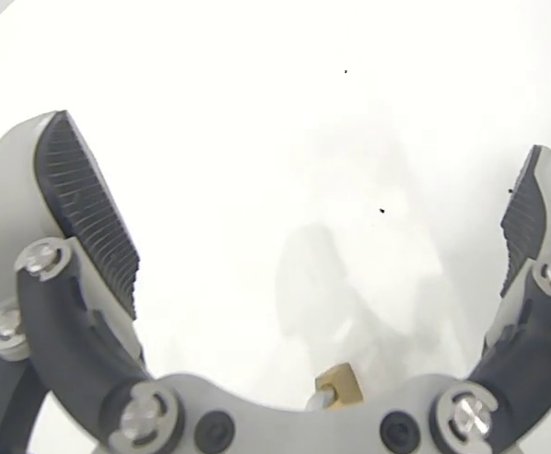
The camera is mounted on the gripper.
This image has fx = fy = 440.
closer to camera (the lock located at (338, 380) vs the surface at (187, 318))	the lock located at (338, 380)
d_depth(the surface at (43, 2), the surface at (331, 395))	155 millimeters
camera range to the surface at (125, 115)	288 millimeters
